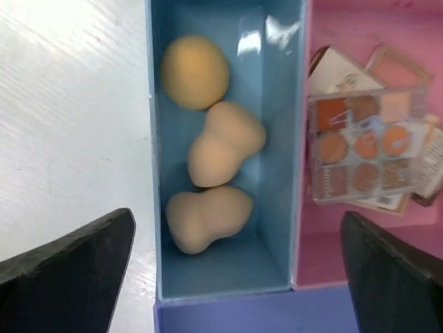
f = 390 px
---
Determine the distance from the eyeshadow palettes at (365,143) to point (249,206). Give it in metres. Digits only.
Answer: 0.081
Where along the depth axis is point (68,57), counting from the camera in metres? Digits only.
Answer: 0.238
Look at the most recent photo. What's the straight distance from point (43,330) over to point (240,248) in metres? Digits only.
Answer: 0.178
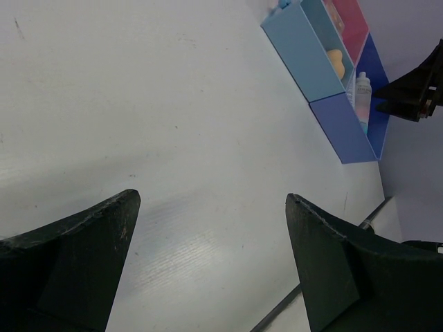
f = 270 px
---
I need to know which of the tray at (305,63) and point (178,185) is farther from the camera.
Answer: tray at (305,63)
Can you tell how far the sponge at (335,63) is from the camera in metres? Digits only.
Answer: 0.463
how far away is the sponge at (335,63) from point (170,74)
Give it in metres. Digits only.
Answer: 0.304
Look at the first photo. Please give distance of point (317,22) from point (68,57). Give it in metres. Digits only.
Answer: 0.156
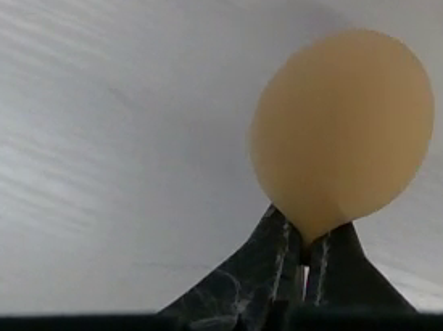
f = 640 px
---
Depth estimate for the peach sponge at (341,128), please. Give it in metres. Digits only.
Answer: 0.122
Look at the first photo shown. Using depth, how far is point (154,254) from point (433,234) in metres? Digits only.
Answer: 0.206
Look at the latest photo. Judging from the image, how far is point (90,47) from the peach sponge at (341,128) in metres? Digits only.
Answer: 0.106
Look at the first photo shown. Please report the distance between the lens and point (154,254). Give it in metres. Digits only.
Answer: 0.277
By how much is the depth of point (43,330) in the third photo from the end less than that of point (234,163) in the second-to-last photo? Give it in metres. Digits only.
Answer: 0.277
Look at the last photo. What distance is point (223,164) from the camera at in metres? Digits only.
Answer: 0.219
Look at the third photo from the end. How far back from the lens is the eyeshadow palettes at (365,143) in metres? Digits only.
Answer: 0.227
